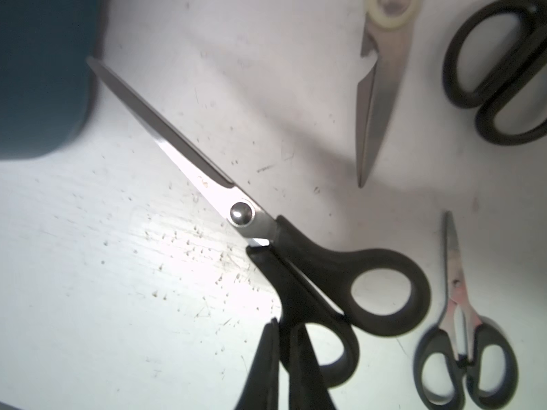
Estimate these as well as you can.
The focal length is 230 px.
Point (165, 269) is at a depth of 0.144 meters.
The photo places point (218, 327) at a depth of 0.147 meters.
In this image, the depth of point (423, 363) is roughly 0.136 meters.
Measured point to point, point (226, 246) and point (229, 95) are 0.081 meters apart.
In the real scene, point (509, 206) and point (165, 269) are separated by 0.205 meters, point to point.
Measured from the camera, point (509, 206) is 0.126 meters away.
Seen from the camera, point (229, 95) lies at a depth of 0.127 meters.
